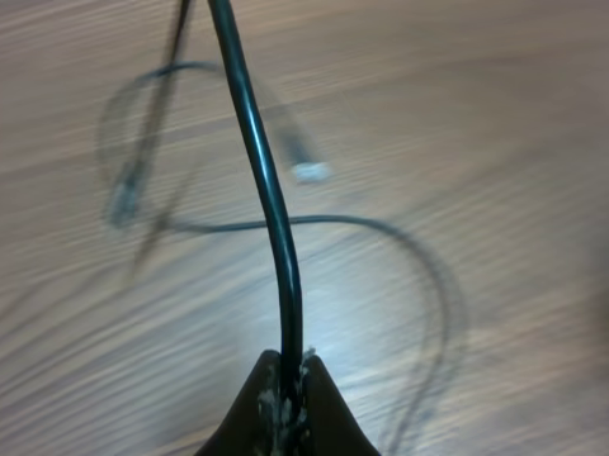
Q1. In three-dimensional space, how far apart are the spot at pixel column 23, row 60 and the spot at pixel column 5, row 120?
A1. Estimated: 5.9cm.

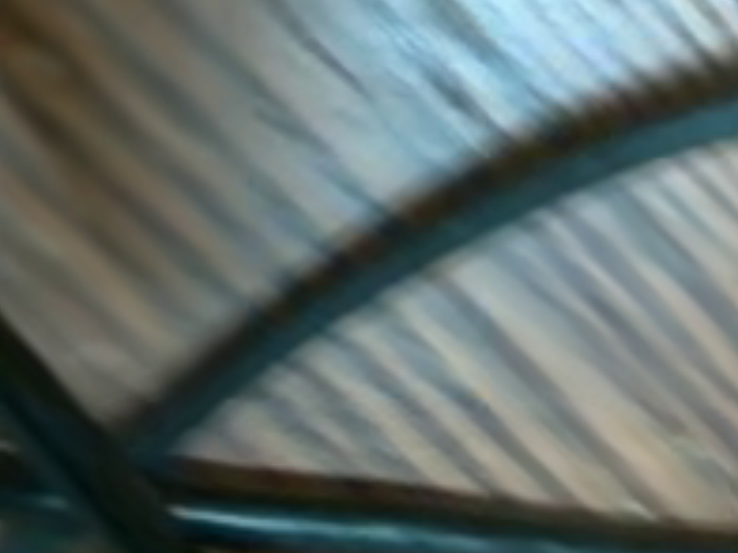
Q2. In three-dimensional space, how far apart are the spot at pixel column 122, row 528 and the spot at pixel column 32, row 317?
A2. Estimated: 1.8cm.

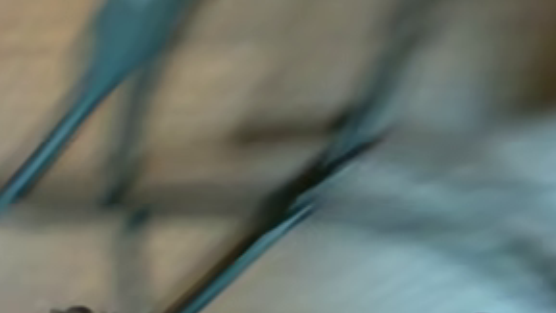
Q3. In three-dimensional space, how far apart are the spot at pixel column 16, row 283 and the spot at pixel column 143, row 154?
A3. Estimated: 7.0cm.

